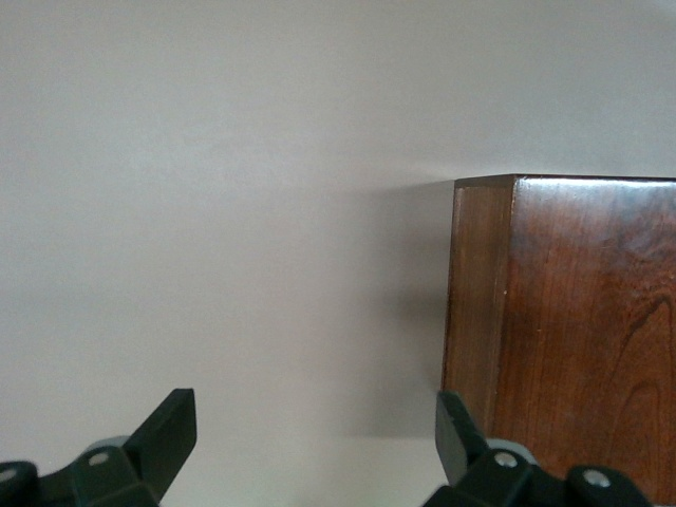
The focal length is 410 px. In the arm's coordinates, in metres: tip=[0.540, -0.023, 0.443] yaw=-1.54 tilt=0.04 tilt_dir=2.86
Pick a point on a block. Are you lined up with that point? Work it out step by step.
Block: at (560, 356)
Spot straight below the gripper: (338, 263)
Offset right in the image ≈ 0.225 m
Offset up in the image ≈ -0.070 m
Image right, in the arm's axes = (cos(yaw), sin(yaw)) = (cos(-1.54), sin(-1.54)) = (0.031, -1.000)
Image up, in the arm's axes = (-sin(yaw), cos(yaw)) = (1.000, 0.031)
Move = offset right × image right + offset up × image up = 0.225 × (0.031, -1.000) + (-0.070) × (1.000, 0.031) = (-0.063, -0.227) m
Target = tip + move = (0.540, -0.023) + (-0.063, -0.227) = (0.477, -0.250) m
Length of the move = √((-0.063)² + (-0.227)²) = 0.236 m
Lined up (within 0.02 m)? 0.236 ≥ 0.02, so no
